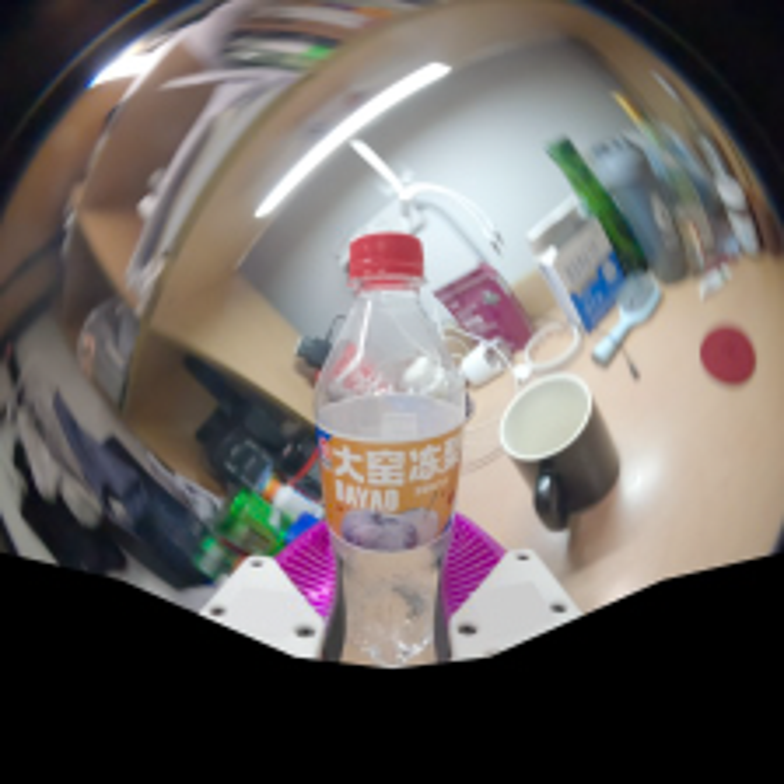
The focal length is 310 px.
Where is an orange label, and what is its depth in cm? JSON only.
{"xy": [393, 495], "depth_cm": 8.7}
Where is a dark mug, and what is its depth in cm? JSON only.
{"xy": [554, 432], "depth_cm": 27.3}
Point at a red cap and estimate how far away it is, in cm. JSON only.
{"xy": [390, 253], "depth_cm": 8.9}
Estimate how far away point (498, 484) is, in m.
0.330
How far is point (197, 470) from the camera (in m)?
0.649
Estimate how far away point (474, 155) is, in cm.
46.3
